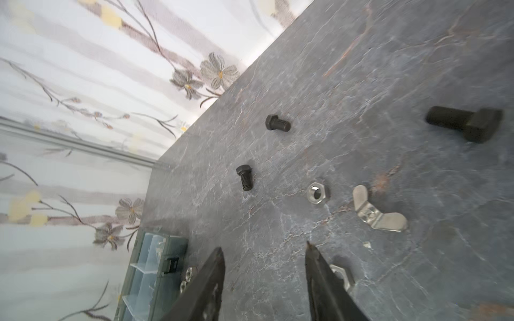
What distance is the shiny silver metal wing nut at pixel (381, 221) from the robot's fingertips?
It's 5.0 in.
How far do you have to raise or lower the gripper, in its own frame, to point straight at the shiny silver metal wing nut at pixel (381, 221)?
The gripper should go 1.4 in down.
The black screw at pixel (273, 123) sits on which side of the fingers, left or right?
The answer is right.
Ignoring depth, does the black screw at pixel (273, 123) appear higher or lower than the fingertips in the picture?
In the picture, the black screw at pixel (273, 123) appears higher than the fingertips.
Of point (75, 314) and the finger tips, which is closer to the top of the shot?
The finger tips are nearer the top of the shot than point (75, 314).
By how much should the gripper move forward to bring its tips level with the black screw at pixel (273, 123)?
I'd say 8.9 in.
